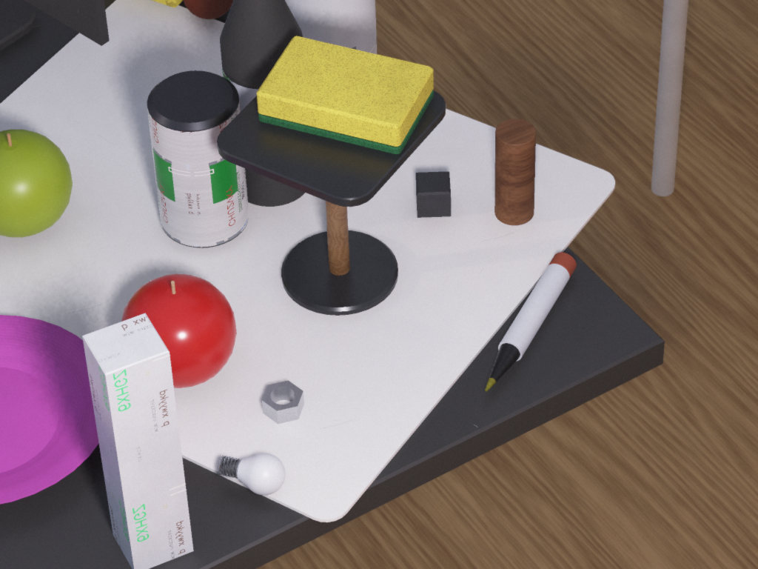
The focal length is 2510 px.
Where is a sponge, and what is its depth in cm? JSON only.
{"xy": [346, 95], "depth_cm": 170.7}
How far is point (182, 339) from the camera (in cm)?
170.5
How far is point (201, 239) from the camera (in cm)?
184.6
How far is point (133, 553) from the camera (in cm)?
162.6
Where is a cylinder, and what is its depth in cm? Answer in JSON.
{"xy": [514, 172], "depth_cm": 182.8}
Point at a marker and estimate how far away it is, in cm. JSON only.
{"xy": [532, 315], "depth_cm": 177.7}
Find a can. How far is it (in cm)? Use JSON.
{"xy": [195, 160], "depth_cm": 179.1}
